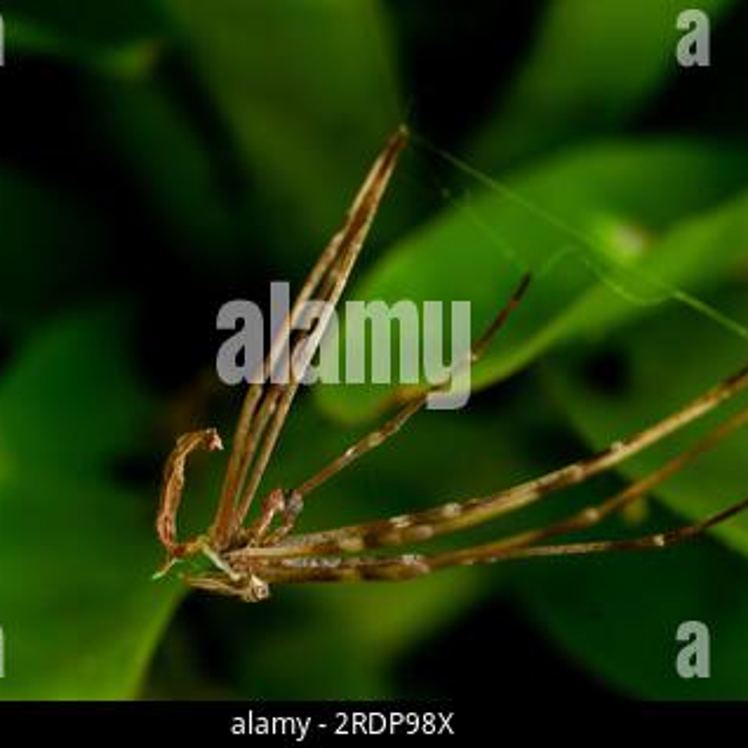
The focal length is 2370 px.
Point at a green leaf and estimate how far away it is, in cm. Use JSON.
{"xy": [549, 243], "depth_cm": 21.6}
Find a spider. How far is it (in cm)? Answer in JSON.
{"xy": [354, 542], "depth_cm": 16.5}
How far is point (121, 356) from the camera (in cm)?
25.2
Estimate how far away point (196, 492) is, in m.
0.228
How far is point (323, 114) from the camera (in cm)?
23.9
